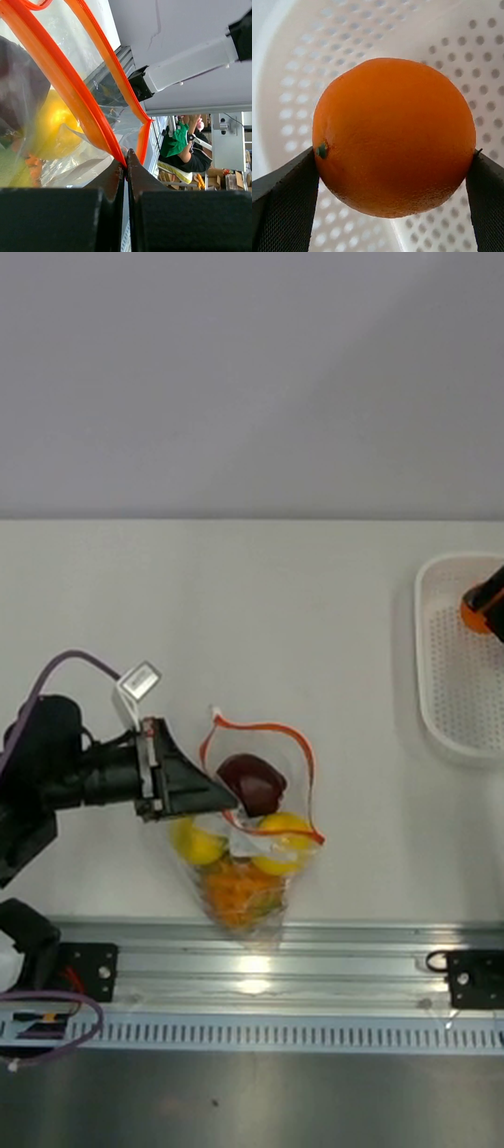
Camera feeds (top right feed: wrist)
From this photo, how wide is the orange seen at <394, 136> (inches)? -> I'd estimate 2.9 inches.
